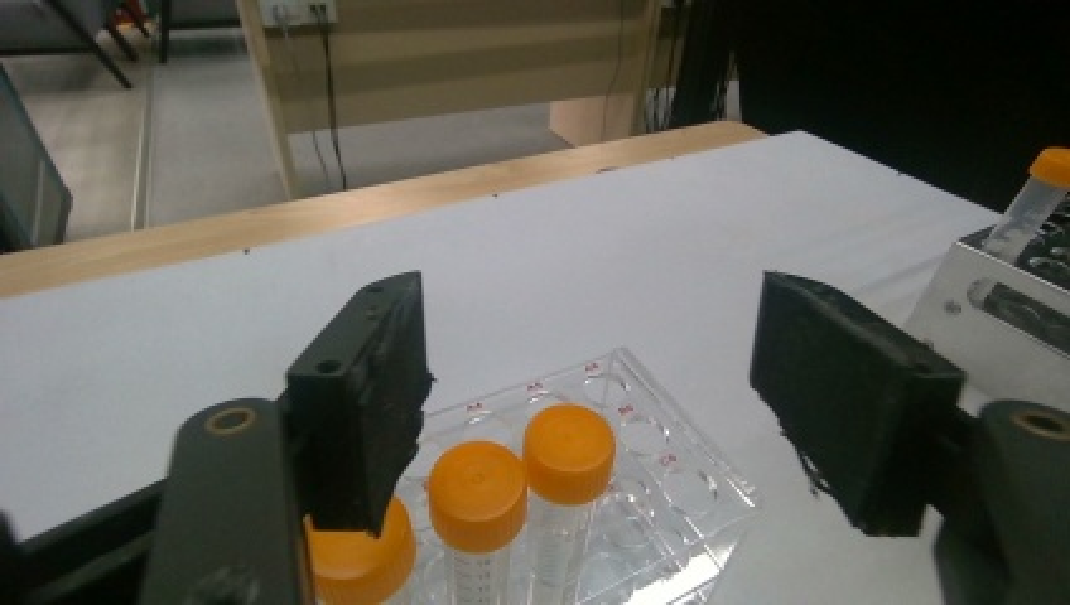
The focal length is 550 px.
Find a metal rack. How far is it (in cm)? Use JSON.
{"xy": [1010, 303], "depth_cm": 28.7}
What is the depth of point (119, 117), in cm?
246.1
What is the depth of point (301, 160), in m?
1.630
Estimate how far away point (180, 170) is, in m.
2.056
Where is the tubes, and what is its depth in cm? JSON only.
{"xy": [475, 487], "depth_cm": 11.2}
